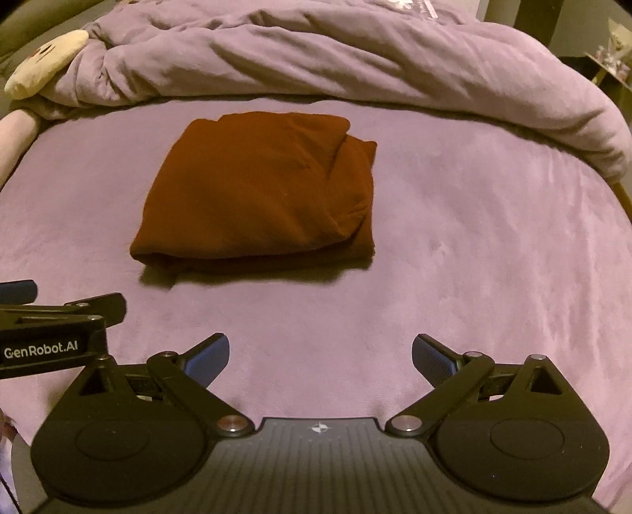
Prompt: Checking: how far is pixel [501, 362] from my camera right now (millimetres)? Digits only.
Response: 217

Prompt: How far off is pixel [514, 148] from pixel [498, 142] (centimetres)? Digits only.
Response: 3.4

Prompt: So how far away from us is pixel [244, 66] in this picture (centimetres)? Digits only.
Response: 40.8

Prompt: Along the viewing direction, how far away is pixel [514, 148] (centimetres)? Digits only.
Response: 39.4

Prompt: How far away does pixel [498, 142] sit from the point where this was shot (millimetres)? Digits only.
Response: 394

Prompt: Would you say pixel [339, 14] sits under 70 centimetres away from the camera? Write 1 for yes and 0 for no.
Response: 1

